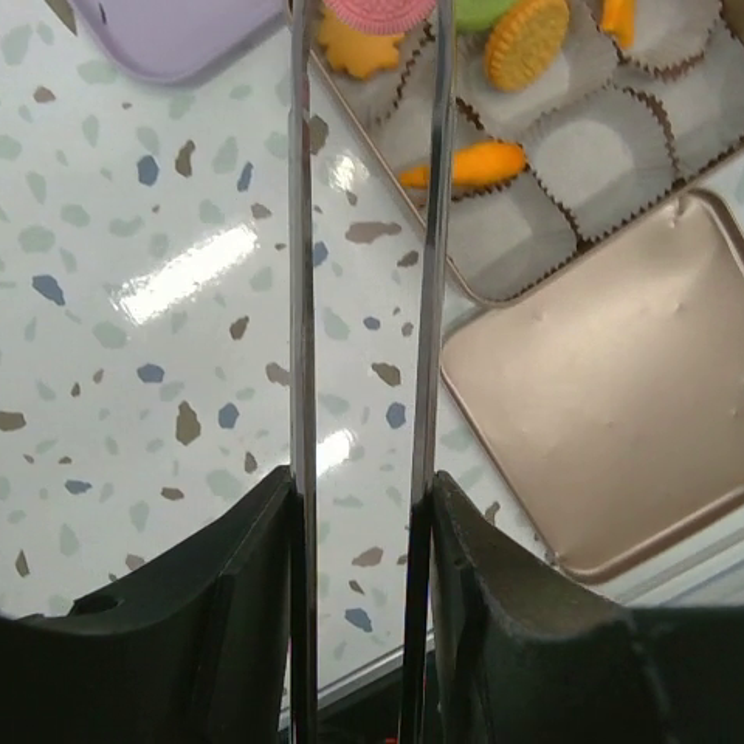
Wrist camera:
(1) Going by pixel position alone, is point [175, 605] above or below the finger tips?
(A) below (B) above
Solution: (A) below
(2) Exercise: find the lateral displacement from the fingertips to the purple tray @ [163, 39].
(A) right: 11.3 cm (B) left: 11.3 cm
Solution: (B) left: 11.3 cm
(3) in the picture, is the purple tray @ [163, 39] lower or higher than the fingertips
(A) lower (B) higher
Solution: (B) higher
